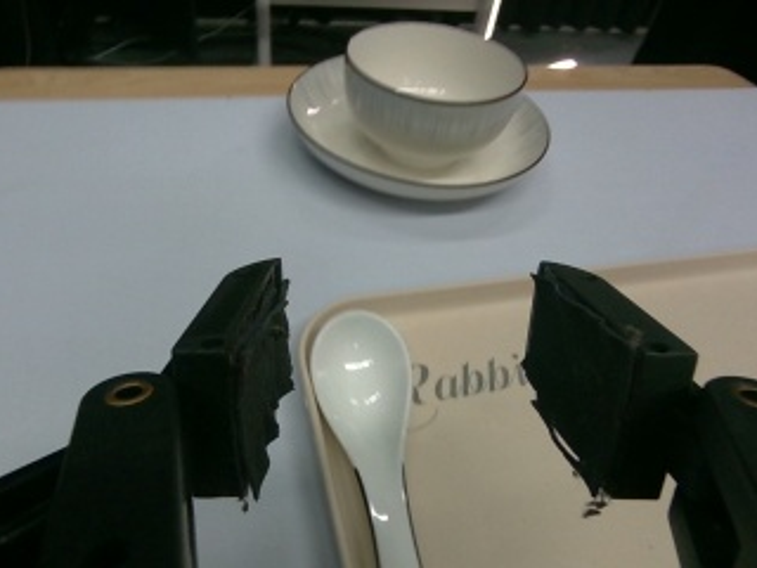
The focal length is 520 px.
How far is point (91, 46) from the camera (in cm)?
177.7
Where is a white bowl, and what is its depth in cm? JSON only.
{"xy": [434, 76], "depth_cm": 36.3}
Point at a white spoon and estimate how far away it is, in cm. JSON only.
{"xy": [360, 360], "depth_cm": 22.9}
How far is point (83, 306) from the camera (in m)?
0.25
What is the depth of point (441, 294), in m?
0.26
